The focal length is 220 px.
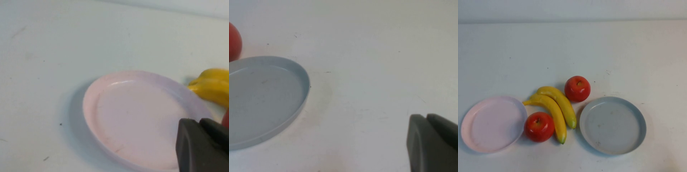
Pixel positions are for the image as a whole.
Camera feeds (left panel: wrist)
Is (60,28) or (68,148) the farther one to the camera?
(60,28)

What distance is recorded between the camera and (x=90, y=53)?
17.17 inches

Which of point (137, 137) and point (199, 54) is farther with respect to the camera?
point (199, 54)

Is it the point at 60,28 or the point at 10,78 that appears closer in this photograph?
the point at 10,78

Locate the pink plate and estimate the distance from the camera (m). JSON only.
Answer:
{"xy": [91, 96], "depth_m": 0.319}

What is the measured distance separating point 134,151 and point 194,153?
0.199m

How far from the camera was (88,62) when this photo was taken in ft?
1.342

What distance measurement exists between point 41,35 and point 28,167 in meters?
0.310

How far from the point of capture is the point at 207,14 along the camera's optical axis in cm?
74.0

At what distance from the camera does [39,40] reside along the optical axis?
1.456 feet

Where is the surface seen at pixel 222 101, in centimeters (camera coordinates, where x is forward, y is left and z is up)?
(36.5, -17.9, -2.5)

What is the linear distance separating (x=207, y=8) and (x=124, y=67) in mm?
473

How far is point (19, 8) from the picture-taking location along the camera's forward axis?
1.839ft

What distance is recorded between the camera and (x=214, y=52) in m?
0.537

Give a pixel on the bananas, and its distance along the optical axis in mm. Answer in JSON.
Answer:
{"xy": [212, 87], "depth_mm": 361}

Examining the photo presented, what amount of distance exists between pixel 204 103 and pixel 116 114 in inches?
5.39

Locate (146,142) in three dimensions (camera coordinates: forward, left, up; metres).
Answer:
(0.281, -0.042, -0.073)

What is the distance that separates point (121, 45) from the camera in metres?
0.485

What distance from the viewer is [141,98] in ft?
1.145
